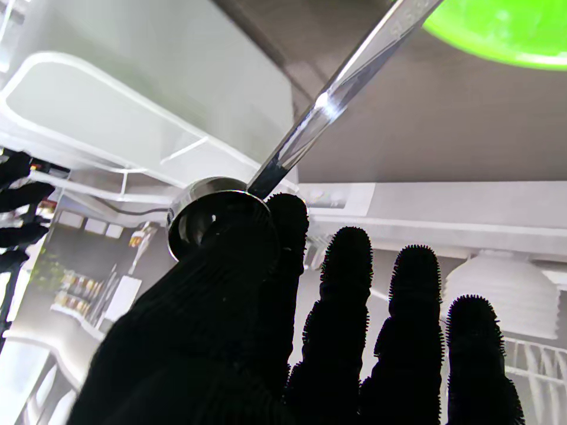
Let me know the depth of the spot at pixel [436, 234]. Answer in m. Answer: 0.391 m
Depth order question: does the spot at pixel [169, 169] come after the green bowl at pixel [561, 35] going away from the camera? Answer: yep
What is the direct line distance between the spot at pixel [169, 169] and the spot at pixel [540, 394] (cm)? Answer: 37.2 cm
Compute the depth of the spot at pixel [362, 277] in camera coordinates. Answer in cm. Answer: 12.2 cm
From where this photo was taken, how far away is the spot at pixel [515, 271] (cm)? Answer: 32.0 cm
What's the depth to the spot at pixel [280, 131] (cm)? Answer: 21.8 cm
